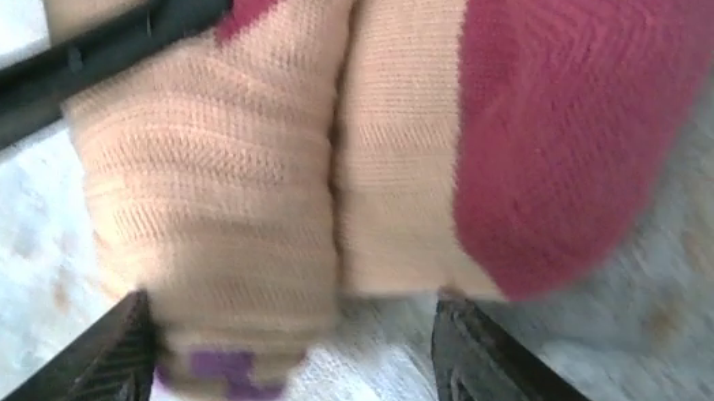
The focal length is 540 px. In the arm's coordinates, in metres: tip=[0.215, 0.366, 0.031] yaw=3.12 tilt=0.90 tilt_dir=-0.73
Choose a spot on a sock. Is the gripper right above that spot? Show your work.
Sock: at (203, 146)
Going straight down, the gripper lands at: (302, 320)
Error right in the image ≈ -0.009 m
Error up in the image ≈ 0.032 m
Image right, in the arm's axes = (cos(yaw), sin(yaw)) = (cos(3.12), sin(3.12)) = (-1.000, 0.022)
Image up, in the arm's axes = (-sin(yaw), cos(yaw)) = (-0.022, -1.000)
Move = error right · image right + error up · image up = -0.009 · (-1.000, 0.022) + 0.032 · (-0.022, -1.000) = (0.008, -0.032) m
Target = tip + move = (0.215, 0.366) + (0.008, -0.032) = (0.223, 0.334) m
Distance to move = √(0.008² + (-0.032)²) = 0.033 m
Lined up (within 0.02 m)? 0.033 ≥ 0.02, so no
